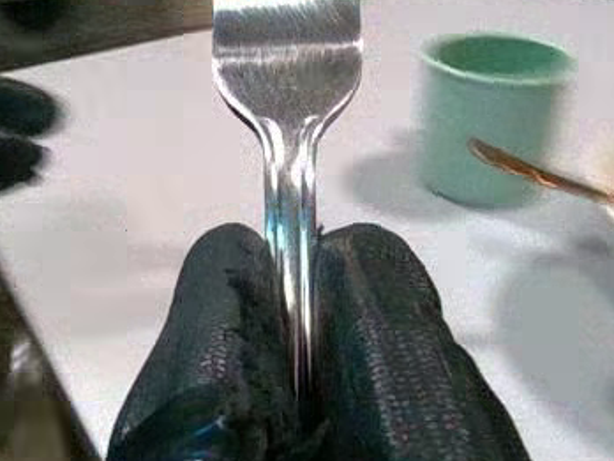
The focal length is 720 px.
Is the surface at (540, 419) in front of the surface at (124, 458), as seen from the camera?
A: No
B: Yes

A

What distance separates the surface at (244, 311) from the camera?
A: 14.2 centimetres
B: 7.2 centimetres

B

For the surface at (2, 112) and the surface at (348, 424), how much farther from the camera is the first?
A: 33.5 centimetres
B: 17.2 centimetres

B

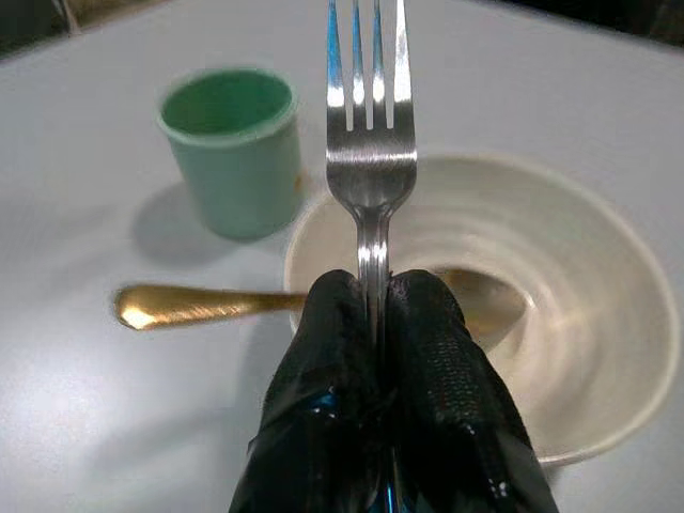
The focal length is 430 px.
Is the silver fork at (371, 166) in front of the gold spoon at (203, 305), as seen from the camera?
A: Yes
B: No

A

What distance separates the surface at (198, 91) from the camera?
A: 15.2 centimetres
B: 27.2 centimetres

B

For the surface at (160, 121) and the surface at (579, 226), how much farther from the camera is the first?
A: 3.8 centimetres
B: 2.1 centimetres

A

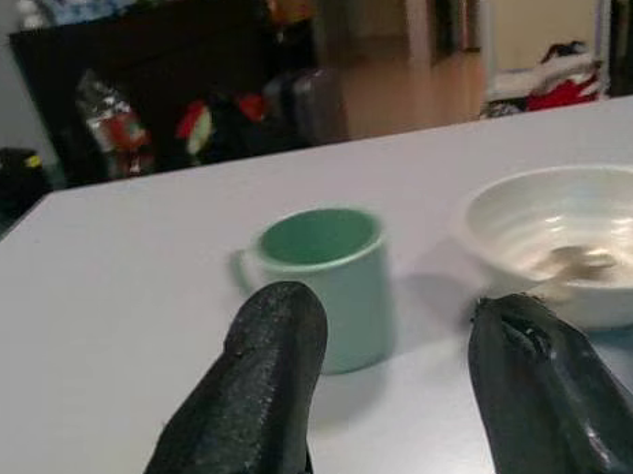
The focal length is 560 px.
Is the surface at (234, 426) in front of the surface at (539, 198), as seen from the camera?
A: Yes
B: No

A

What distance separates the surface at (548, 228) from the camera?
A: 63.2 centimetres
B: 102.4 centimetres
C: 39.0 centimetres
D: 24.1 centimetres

C

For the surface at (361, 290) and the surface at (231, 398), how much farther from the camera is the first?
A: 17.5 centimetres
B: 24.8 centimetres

B

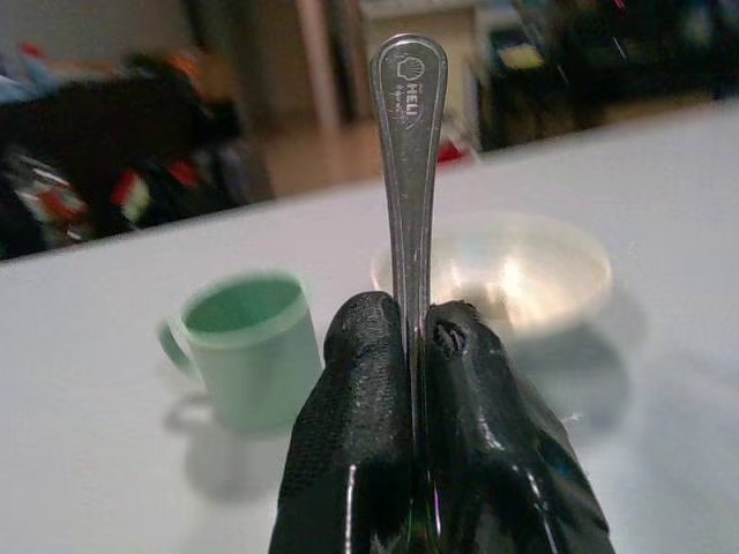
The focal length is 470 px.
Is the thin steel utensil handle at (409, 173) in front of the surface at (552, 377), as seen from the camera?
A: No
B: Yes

B

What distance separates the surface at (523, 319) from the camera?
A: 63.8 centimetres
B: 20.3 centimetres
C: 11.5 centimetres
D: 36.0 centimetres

D

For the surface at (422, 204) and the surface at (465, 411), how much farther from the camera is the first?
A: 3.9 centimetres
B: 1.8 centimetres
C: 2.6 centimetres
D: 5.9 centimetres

A

